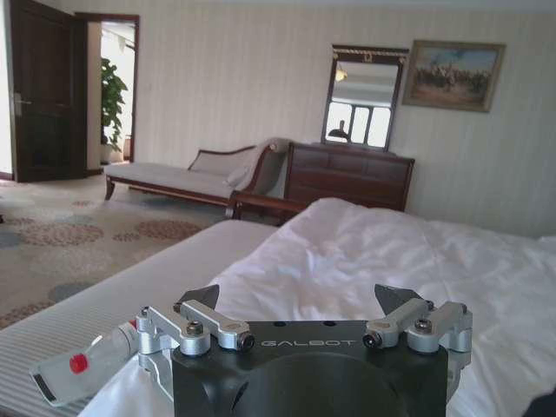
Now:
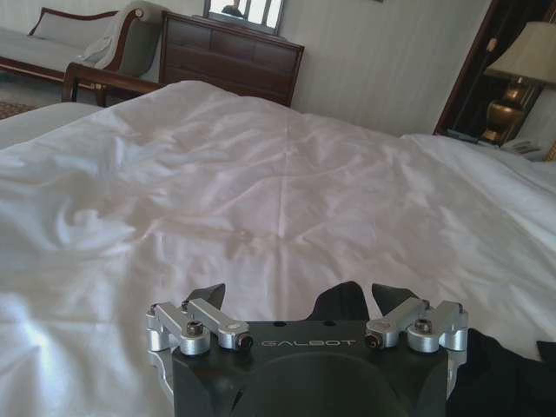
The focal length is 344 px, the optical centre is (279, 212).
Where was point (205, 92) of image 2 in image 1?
[343, 207]
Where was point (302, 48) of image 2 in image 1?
[413, 160]
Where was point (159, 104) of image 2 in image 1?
[315, 221]
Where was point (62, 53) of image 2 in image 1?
[212, 181]
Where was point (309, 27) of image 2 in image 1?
[416, 141]
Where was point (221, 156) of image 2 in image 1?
[382, 264]
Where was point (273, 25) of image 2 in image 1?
[382, 144]
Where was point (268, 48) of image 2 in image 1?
[380, 163]
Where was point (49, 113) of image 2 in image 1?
[221, 229]
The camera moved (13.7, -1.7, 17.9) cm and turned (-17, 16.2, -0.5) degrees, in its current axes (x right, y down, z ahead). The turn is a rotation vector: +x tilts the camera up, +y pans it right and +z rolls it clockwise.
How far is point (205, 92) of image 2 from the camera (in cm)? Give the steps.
Match in image 1: (343, 207)
Lens distortion: small
Corrected for the turn = (343, 207) rotated by (17, -16.2, 0.5) degrees = (245, 102)
Parallax in x = 245 - 205 = 40 px
Pixels from centre = 245 - 279 = -34 px
Depth = (focal length · move right - pixels from centre · move ahead) / parallax = (344 · 13.7 - (-34) · 17.9) / 40 = (4712.8 - (-608.6)) / 40 = 5321.4 / 40 = 133.0 cm
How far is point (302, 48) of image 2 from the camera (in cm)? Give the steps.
Match in image 1: (413, 160)
Lens distortion: small
Corrected for the turn = (413, 160) rotated by (17, -16.2, 0.5) degrees = (317, 55)
Parallax in x = 317 - 302 = 15 px
Pixels from centre = 317 - 279 = 38 px
Depth = (focal length · move right - pixels from centre · move ahead) / parallax = (344 · 13.7 - 38 · 17.9) / 15 = (4712.8 - 680.2) / 15 = 4032.6 / 15 = 268.8 cm
